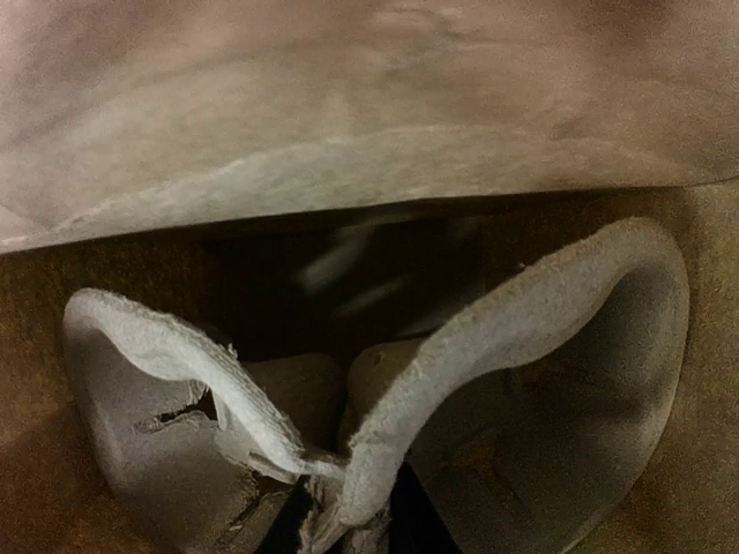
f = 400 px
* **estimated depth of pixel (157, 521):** 100 millimeters
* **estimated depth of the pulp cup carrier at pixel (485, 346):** 62 millimeters
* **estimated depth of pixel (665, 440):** 89 millimeters
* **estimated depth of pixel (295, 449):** 64 millimeters
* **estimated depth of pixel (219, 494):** 111 millimeters
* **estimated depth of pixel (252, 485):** 113 millimeters
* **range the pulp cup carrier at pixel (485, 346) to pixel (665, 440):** 86 millimeters
